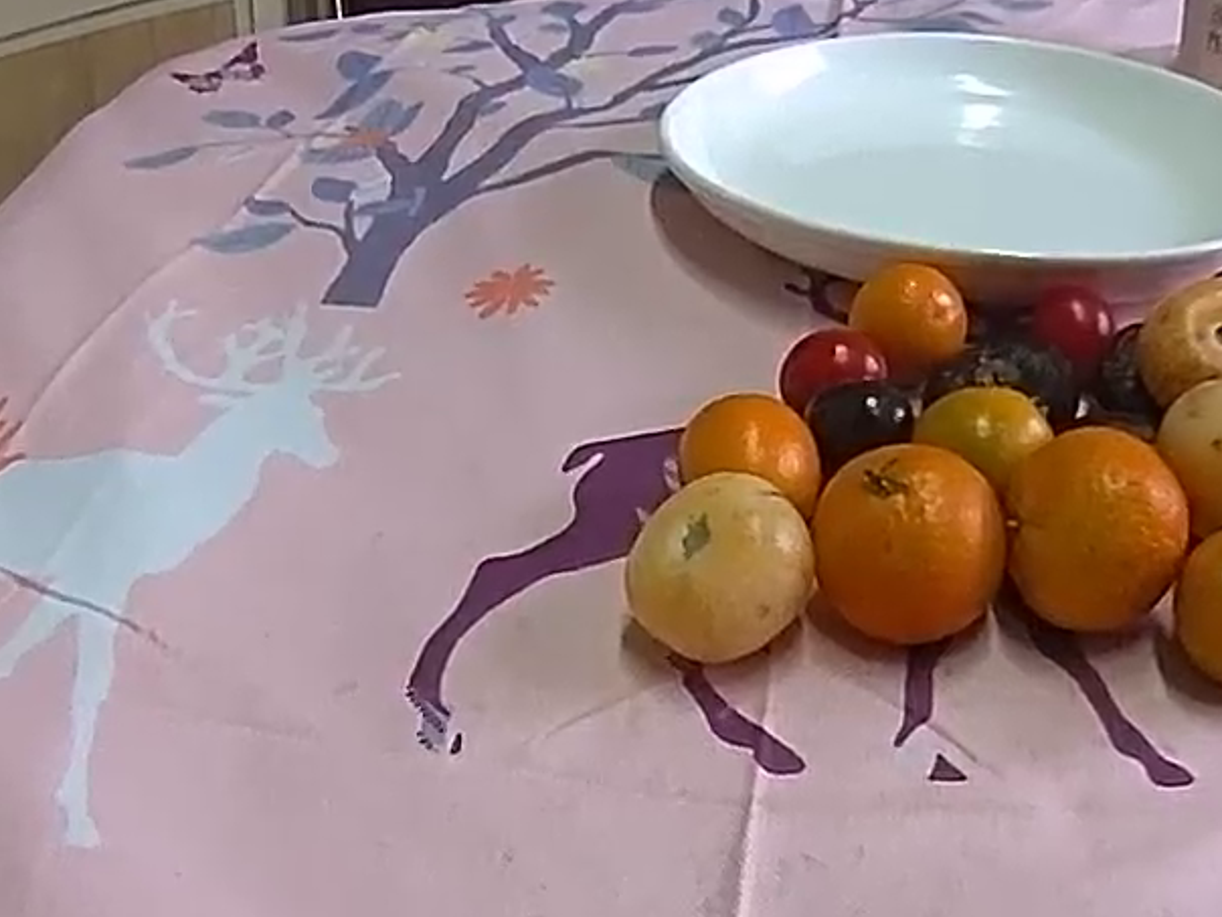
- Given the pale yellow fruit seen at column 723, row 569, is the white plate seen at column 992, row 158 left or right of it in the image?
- right
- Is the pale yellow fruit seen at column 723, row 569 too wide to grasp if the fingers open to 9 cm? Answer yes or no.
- no
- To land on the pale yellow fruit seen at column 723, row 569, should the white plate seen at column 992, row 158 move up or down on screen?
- down
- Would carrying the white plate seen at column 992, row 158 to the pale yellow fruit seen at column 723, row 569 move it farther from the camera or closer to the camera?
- closer
